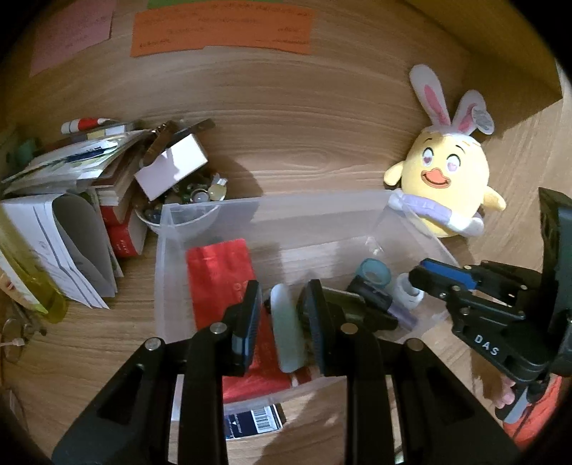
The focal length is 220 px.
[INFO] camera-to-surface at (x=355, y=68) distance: 22.3cm
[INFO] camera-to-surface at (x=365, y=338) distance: 7.1cm
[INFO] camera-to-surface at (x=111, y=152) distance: 12.1cm
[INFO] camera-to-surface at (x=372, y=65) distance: 22.2cm
